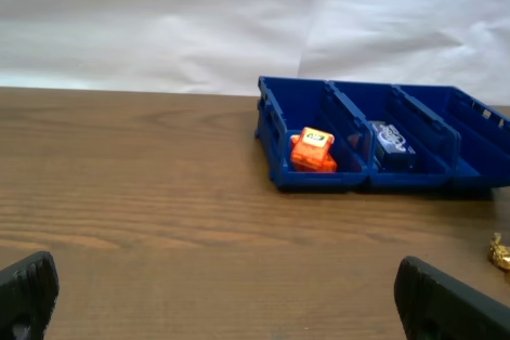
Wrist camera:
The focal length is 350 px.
> Is the target, the gold candy seen at (x=504, y=258), left or right of where the fingers are? Reply in plain English.
The gold candy seen at (x=504, y=258)? right.
> How far forward of the tool tip is the gold candy seen at (x=504, y=258), along the tool axis? No need to be exact. Reply in plain English.
189mm forward.
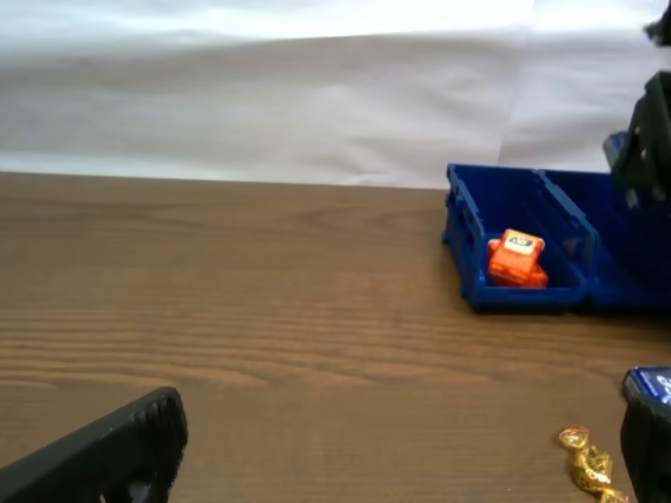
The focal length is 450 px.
> Is the target, the gold candy seen at (x=592, y=461), left or right of where the fingers are? Reply in plain English.
The gold candy seen at (x=592, y=461)? right.
> How far forward of the tool tip is the gold candy seen at (x=592, y=461), along the tool axis? No need to be exact. Reply in plain English.
124mm forward.
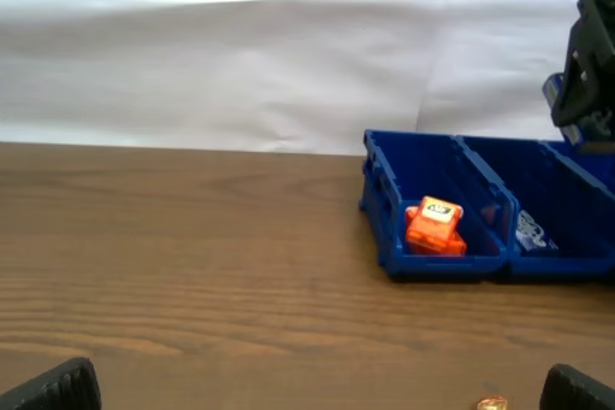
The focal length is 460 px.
> Is the target, the orange pack seen at (x=438, y=214), left or right of where the fingers are? Reply in plain English.
The orange pack seen at (x=438, y=214)? right.
> How far forward of the tool tip is the blue tray seen at (x=593, y=206), along the tool axis? No need to be exact. Reply in plain English.
321mm forward.
